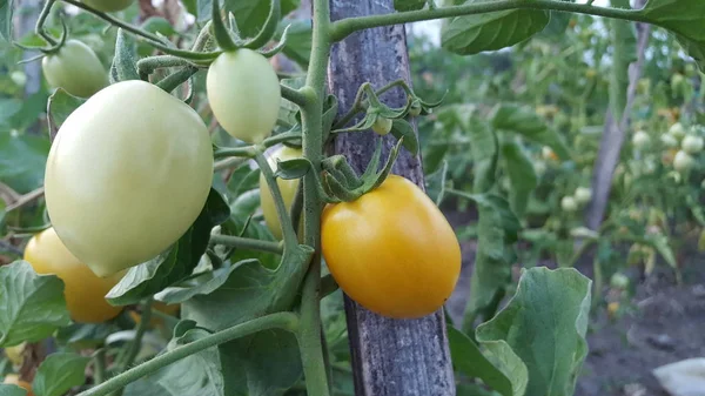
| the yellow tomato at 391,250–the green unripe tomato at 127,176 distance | 10 centimetres. |
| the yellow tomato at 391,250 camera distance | 35 centimetres. |
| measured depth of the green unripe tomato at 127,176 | 32 centimetres. |
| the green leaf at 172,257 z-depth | 39 centimetres. |
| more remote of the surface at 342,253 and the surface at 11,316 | The surface at 11,316. |
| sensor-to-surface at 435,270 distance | 36 centimetres. |
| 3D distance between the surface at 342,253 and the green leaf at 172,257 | 7 centimetres. |
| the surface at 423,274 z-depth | 36 centimetres. |
